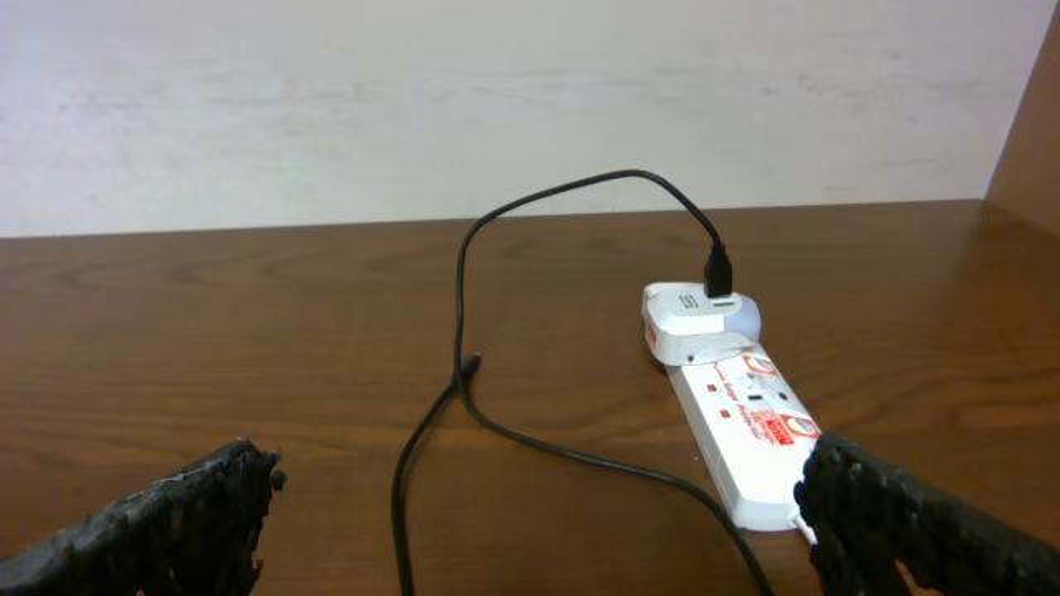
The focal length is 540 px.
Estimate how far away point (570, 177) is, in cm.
60.6
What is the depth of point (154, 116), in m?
0.554
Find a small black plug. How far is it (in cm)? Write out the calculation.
Pixel: (719, 267)
Edge pixels: (717, 242), (717, 297)
Size in the image = 297 − 242 = 55 px
True size ≈ 3.6 cm
Distance from the camera = focal length × true size ÷ size in the image = 540 × 3.6 ÷ 55 = 35.3 cm
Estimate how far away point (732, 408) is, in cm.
31.4
